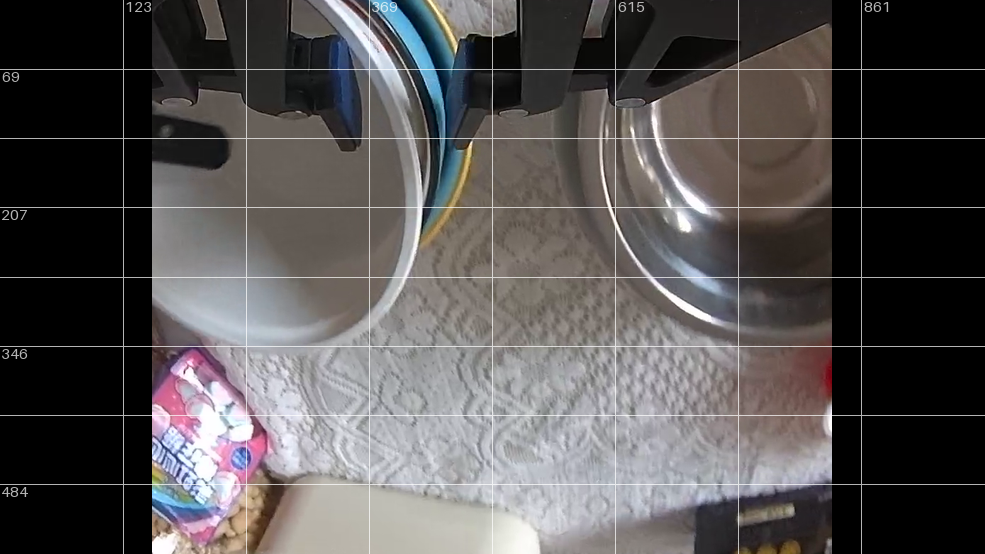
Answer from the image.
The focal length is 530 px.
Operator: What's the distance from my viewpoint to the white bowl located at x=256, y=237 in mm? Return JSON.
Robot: {"value_mm": 169}
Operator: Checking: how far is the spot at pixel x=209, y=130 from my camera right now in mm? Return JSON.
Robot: {"value_mm": 156}
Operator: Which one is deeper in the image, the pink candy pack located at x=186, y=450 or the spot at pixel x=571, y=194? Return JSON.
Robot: {"value": "pink candy pack located at x=186, y=450"}
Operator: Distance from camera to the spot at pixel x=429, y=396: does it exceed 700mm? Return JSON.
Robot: {"value": false}
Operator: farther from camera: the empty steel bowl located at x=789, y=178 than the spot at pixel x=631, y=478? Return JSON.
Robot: {"value": false}
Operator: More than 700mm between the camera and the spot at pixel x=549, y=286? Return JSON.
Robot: {"value": false}
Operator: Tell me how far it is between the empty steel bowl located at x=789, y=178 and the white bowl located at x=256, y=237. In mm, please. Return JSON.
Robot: {"value_mm": 233}
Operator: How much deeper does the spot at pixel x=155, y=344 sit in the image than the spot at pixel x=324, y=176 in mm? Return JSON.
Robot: {"value_mm": 209}
